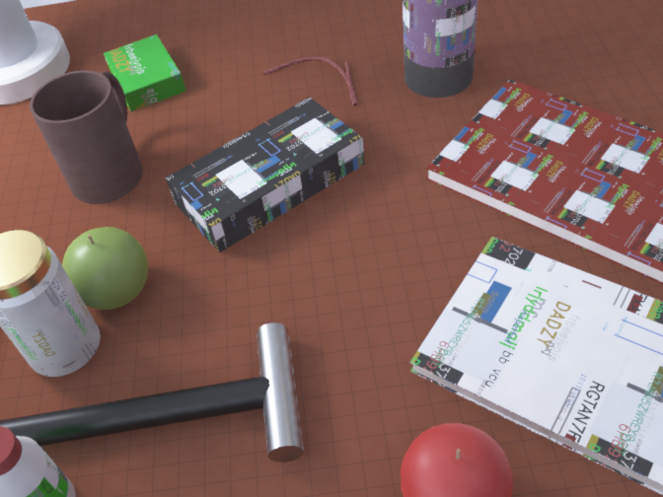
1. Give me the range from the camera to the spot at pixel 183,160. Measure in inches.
31
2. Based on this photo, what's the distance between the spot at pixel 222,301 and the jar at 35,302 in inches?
7
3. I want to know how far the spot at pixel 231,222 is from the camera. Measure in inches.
27
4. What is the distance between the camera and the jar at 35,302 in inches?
22
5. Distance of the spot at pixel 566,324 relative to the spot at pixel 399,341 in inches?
5
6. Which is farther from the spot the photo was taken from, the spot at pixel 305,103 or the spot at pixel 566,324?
spot at pixel 305,103
